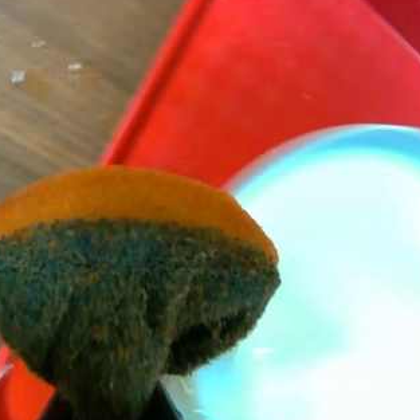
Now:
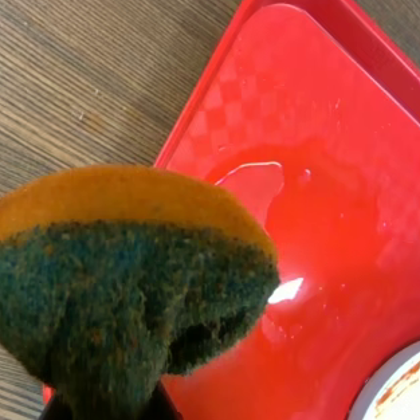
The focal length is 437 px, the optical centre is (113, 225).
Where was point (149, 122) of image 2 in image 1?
[108, 85]
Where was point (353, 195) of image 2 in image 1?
hidden
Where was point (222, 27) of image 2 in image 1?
out of view
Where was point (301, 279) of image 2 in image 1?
hidden
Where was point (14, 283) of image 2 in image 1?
on the gripper
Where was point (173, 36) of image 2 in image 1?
out of view
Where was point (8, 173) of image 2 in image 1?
out of view
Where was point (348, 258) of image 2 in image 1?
hidden
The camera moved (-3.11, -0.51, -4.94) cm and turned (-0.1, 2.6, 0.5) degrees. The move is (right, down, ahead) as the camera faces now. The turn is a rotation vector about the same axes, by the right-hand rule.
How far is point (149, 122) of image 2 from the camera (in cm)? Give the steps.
Match in image 1: (108, 85)
Lens distortion: small
With the camera's turn undone = (108, 85) rotated by (0.1, -2.6, -0.5) degrees = (87, 84)
Shift in x = 87 - 149 = -62 px
Pixels from centre = 87 - 113 = -26 px
Depth = (focal length * move right - pixels from centre * move ahead) / shift = (437 * (-3.11) - (-26) * (-4.94)) / (-62) = (-1359.07 - 128.44) / (-62) = -1487.51 / (-62) = 24.0 cm
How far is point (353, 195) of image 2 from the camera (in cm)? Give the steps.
Match in image 1: hidden, so can't triangulate
Depth by eye ~ 29.7 cm
